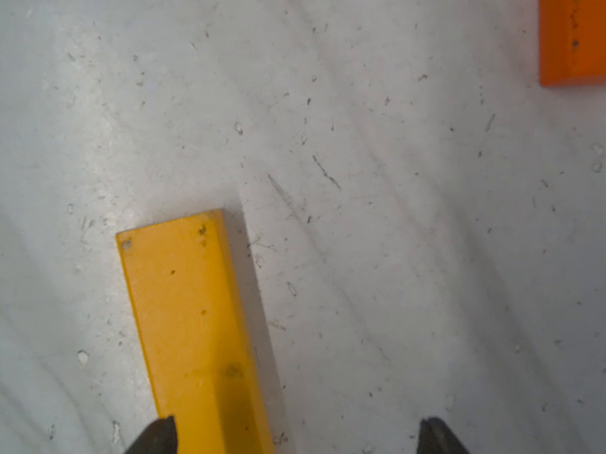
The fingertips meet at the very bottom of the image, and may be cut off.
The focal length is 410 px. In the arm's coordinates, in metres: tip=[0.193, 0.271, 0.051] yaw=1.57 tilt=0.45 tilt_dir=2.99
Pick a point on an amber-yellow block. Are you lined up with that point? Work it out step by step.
Amber-yellow block: pixel (200, 368)
Where the gripper would land: (289, 372)
Error right in the image ≈ -0.027 m
Error up in the image ≈ 0.007 m
Image right, in the arm's axes = (cos(yaw), sin(yaw)) = (cos(1.57), sin(1.57)) = (0.001, 1.000)
Image up, in the arm's axes = (-sin(yaw), cos(yaw)) = (-1.000, 0.001)
Move = error right × image right + error up × image up = -0.027 × (0.001, 1.000) + 0.007 × (-1.000, 0.001) = (-0.007, -0.027) m
New position = tip + move = (0.193, 0.271) + (-0.007, -0.027) = (0.186, 0.244) m
Length of the move = √((-0.007)² + (-0.027)²) = 0.028 m
Lined up (within 0.02 m)? 0.028 ≥ 0.02, so no
